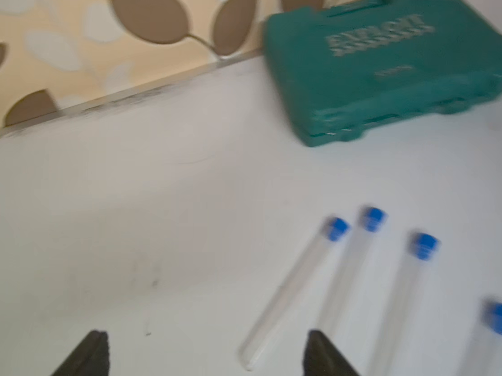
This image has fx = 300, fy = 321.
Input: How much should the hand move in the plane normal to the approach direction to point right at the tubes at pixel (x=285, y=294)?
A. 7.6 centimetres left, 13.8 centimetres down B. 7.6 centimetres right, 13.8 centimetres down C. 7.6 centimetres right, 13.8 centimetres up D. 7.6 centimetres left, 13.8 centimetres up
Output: B. 7.6 centimetres right, 13.8 centimetres down
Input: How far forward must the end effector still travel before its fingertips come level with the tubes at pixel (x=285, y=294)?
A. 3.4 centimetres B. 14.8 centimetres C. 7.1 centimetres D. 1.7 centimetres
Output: B. 14.8 centimetres
